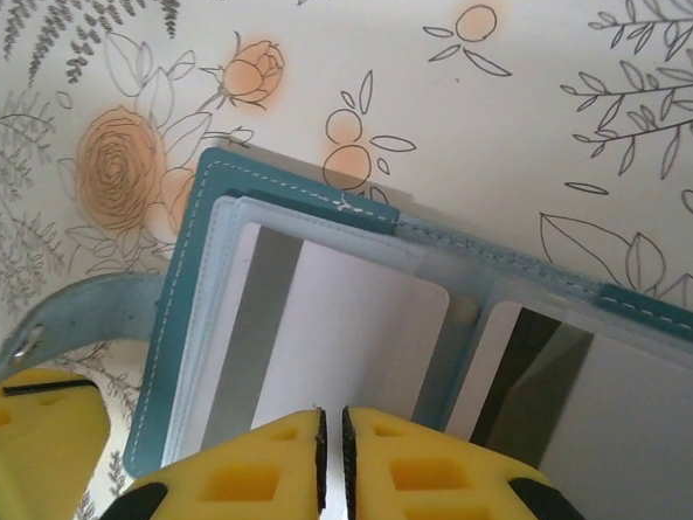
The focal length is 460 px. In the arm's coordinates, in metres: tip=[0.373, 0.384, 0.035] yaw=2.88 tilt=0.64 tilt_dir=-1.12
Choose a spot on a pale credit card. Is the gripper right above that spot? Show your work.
Pale credit card: at (361, 326)
Spot straight below the gripper: (351, 417)
Error right in the picture ≈ 0.004 m
Error up in the picture ≈ 0.021 m
Picture right, in the arm's axes = (cos(yaw), sin(yaw)) = (cos(2.88), sin(2.88)) = (-0.966, 0.259)
Picture up, in the arm's axes = (-sin(yaw), cos(yaw)) = (-0.259, -0.966)
Move = error right × picture right + error up × picture up = 0.004 × (-0.966, 0.259) + 0.021 × (-0.259, -0.966) = (-0.009, -0.019) m
Goal = tip + move = (0.373, 0.384) + (-0.009, -0.019) = (0.364, 0.365) m
Distance to move = √((-0.009)² + (-0.019)²) = 0.021 m
Lined up (within 0.02 m)? 0.021 ≥ 0.02, so no
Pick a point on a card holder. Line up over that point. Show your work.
Card holder: at (180, 326)
Spot straight below the gripper: (351, 417)
Error right in the picture ≈ -0.048 m
Error up in the picture ≈ 0.018 m
Picture right, in the arm's axes = (cos(yaw), sin(yaw)) = (cos(2.88), sin(2.88)) = (-0.966, 0.259)
Picture up, in the arm's axes = (-sin(yaw), cos(yaw)) = (-0.259, -0.966)
Move = error right × picture right + error up × picture up = -0.048 × (-0.966, 0.259) + 0.018 × (-0.259, -0.966) = (0.042, -0.030) m
Goal = tip + move = (0.373, 0.384) + (0.042, -0.030) = (0.415, 0.354) m
Distance to move = √(0.042² + (-0.030)²) = 0.052 m
Lined up before moving (within 0.02 m)? 0.052 ≥ 0.02, so no
